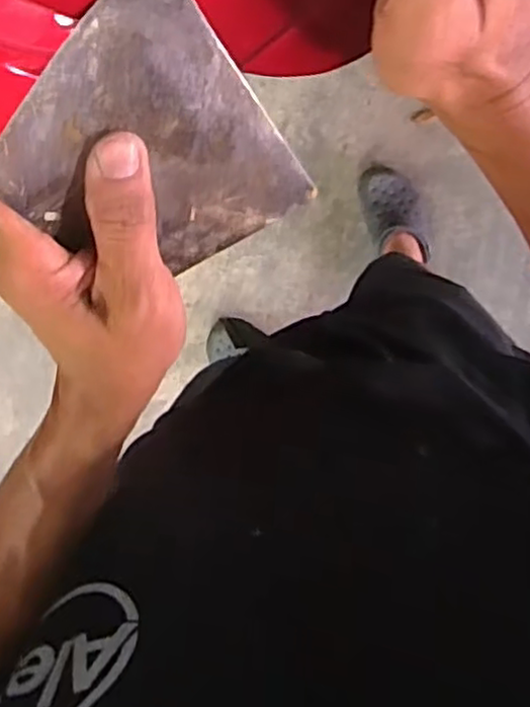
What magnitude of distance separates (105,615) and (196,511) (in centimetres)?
15.2

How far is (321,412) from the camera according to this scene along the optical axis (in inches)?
18.02

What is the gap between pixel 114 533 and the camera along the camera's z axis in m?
0.440

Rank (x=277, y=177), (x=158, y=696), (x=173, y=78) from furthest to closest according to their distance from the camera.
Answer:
(x=158, y=696), (x=277, y=177), (x=173, y=78)

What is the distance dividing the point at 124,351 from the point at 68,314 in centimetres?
2.7

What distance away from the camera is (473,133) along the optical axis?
28.7 centimetres

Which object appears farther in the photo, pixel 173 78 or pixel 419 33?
pixel 173 78

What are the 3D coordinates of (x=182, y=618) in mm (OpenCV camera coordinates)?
(-50, 149, 440)

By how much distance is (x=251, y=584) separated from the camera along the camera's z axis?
44.4 cm

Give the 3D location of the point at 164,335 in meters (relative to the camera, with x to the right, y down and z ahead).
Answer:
(-0.041, -0.008, 0.285)

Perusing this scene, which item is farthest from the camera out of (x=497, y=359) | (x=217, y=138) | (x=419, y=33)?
(x=497, y=359)

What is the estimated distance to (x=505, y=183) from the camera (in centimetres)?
30.3

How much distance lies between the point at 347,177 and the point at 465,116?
3.676 feet

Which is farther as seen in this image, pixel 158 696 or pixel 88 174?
pixel 158 696

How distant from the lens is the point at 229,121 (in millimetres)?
274

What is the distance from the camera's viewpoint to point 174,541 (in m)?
0.448

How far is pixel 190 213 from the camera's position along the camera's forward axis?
0.299m

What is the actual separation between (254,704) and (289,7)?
0.365m

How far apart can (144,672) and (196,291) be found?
1038mm

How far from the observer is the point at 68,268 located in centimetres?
26.0

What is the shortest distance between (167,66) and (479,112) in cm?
12.6

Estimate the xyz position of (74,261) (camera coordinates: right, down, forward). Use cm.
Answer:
(-7.4, -3.5, 26.2)

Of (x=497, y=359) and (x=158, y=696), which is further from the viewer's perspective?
(x=497, y=359)
